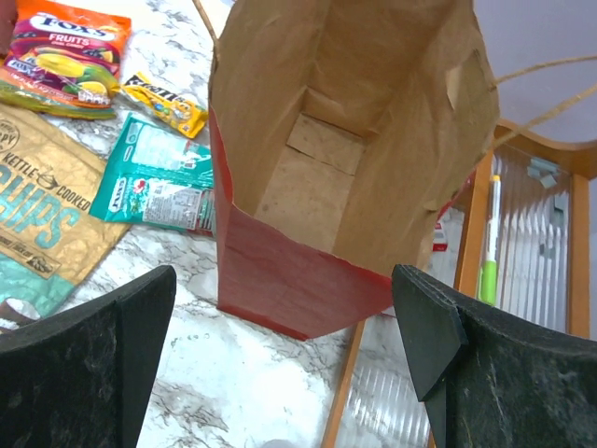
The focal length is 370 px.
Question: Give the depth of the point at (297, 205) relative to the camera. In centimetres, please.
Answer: 49.8

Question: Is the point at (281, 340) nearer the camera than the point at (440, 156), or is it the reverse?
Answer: point at (440, 156)

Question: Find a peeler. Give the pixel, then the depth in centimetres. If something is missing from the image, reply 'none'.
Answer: none

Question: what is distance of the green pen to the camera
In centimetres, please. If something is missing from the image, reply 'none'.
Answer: 35.2

